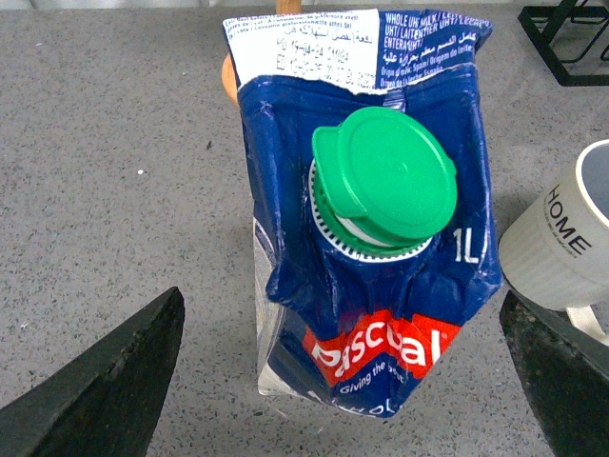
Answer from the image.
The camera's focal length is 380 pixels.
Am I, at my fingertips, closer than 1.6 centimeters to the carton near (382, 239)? no
